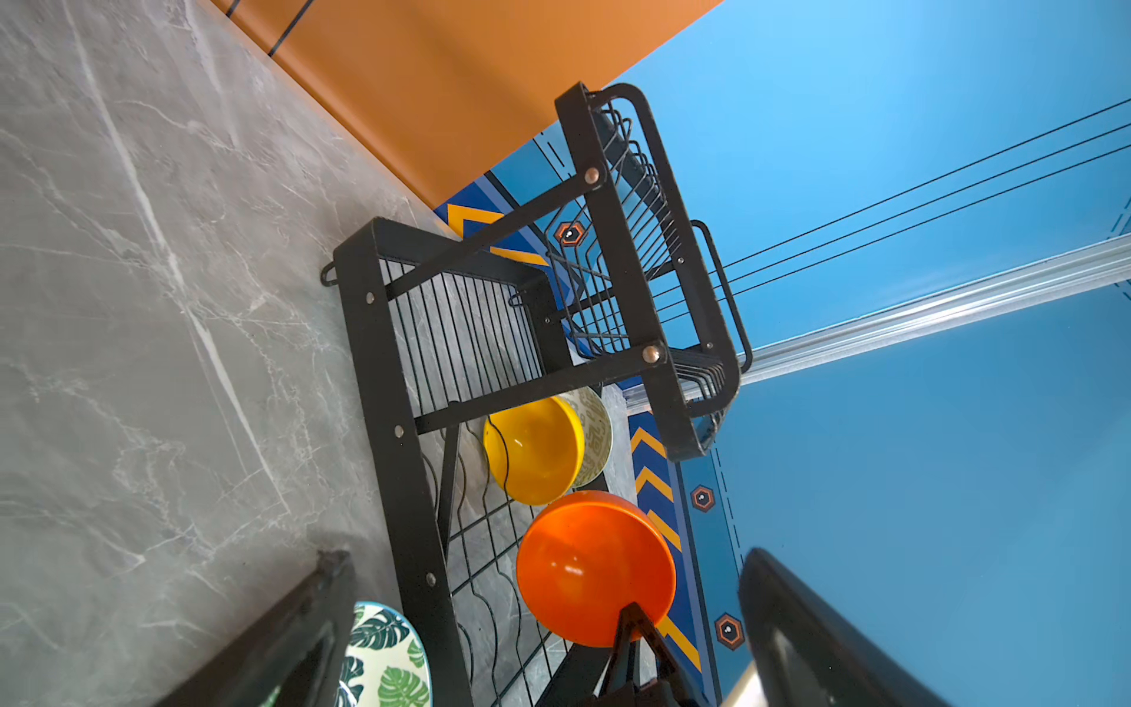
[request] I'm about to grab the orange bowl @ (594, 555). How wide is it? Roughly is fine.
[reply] It measures about 11 cm.
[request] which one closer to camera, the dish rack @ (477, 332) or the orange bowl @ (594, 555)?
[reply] Going with the orange bowl.
